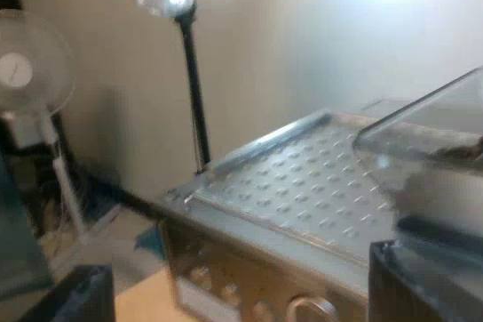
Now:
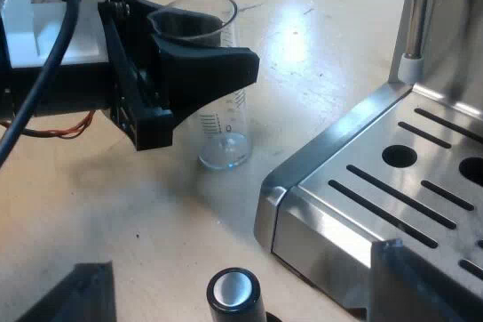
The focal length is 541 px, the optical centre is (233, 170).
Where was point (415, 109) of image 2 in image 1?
out of view
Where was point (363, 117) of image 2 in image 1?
out of view
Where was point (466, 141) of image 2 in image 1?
out of view
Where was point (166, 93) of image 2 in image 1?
out of view
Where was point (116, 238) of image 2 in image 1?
out of view
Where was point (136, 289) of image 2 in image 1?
out of view
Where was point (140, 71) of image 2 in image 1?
out of view
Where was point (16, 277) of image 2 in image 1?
out of view
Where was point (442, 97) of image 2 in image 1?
out of view
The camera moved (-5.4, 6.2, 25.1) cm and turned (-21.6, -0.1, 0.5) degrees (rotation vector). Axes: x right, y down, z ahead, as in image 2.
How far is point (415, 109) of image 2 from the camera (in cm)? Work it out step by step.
Match in image 1: out of view, so can't triangulate
Depth by eye ~ 33.3 cm
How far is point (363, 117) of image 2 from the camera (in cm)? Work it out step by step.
Match in image 1: out of view, so can't triangulate
Depth by eye ~ 33.7 cm
